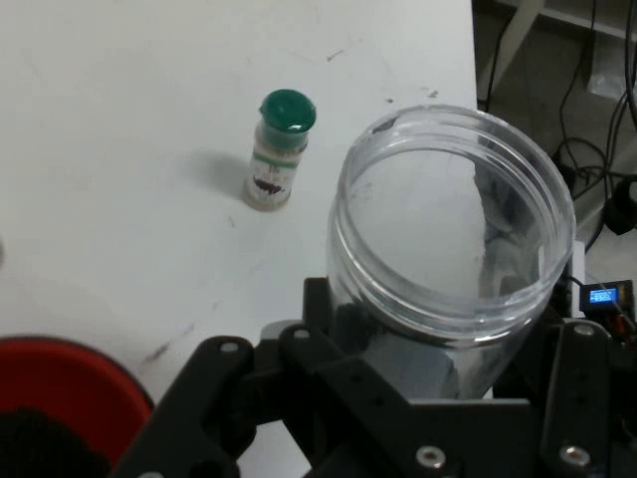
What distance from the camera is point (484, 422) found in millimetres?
114

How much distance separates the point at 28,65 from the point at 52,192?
0.411 ft

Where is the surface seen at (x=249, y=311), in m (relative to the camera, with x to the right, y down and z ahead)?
(-0.050, 0.052, 0.428)

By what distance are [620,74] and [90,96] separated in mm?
1324

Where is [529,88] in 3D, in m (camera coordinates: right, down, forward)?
(0.480, -0.344, 1.389)

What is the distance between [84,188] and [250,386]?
1.169ft

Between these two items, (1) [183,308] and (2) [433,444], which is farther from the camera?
(1) [183,308]

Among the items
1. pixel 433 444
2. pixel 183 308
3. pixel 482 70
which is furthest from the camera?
pixel 482 70

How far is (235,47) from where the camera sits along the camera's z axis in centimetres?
54.6

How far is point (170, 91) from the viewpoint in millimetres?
507

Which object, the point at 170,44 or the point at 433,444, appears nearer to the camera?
the point at 433,444

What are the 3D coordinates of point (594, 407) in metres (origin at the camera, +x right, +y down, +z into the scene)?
(0.050, 0.031, 0.110)

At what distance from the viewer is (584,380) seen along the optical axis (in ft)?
0.394

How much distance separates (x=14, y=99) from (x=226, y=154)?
168 mm

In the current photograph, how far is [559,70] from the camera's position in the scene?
1.441m

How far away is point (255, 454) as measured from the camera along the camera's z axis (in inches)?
15.14

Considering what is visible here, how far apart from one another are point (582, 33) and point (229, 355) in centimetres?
163.8

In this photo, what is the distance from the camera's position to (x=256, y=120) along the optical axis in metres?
0.511

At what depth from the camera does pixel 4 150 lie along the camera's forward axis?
0.449 meters

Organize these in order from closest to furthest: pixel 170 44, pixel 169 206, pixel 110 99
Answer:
1. pixel 169 206
2. pixel 110 99
3. pixel 170 44

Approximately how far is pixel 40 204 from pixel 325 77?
26.6 cm

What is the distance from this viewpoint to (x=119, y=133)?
1.565ft

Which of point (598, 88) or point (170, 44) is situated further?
point (598, 88)
